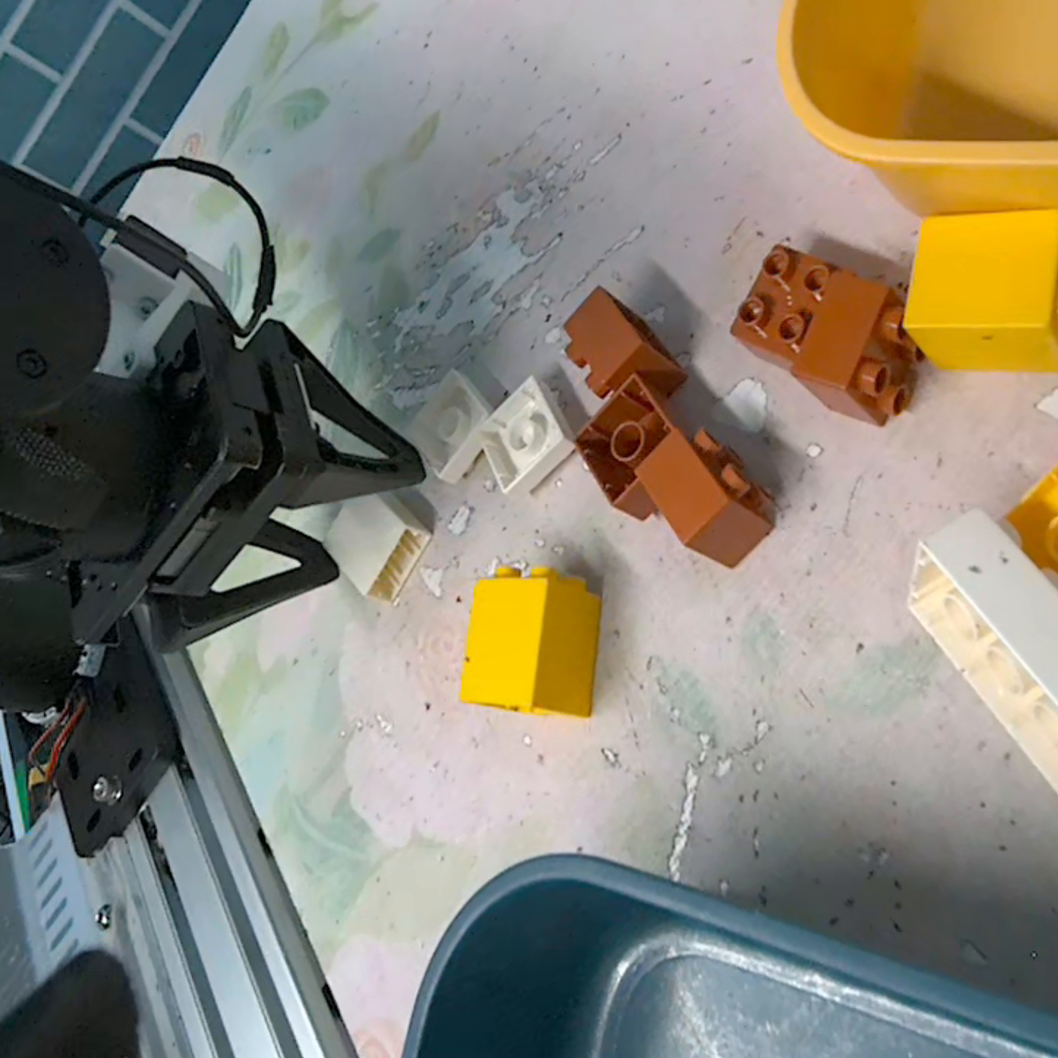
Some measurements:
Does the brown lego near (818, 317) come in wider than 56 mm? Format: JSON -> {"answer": false}
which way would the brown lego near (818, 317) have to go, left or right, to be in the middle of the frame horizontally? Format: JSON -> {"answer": "left"}
